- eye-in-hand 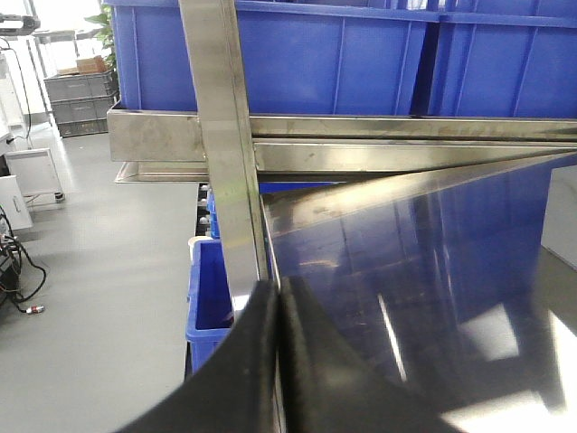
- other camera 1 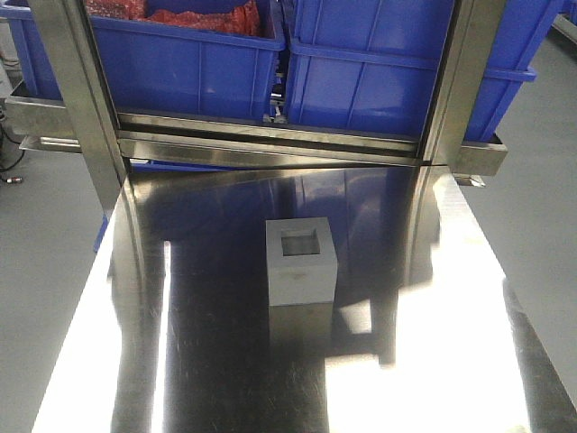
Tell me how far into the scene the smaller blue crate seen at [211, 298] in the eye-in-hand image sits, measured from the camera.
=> Approximately 114.3 centimeters.
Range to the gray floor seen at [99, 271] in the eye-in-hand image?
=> Approximately 204.4 centimeters.
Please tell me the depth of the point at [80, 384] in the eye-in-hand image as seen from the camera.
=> Approximately 144.1 centimeters.
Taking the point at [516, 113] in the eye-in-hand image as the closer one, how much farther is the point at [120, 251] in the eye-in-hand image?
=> Approximately 146.4 centimeters.
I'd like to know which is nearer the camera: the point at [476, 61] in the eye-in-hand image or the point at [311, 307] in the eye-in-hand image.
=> The point at [311, 307] in the eye-in-hand image.
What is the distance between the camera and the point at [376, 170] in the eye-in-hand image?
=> Approximately 64.8 centimeters.
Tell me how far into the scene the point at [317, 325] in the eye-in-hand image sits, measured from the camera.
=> Approximately 9.3 centimeters.
